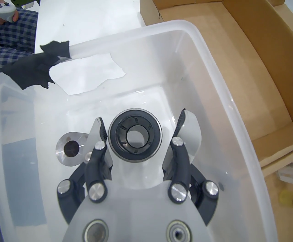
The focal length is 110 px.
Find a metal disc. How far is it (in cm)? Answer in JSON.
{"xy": [68, 149], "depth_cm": 12.3}
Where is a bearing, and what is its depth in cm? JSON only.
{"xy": [135, 137], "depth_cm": 16.9}
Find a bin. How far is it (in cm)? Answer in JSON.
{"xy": [206, 68], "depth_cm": 8.8}
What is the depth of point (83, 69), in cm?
11.2
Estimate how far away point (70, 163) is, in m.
0.12
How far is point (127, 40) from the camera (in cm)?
9.4
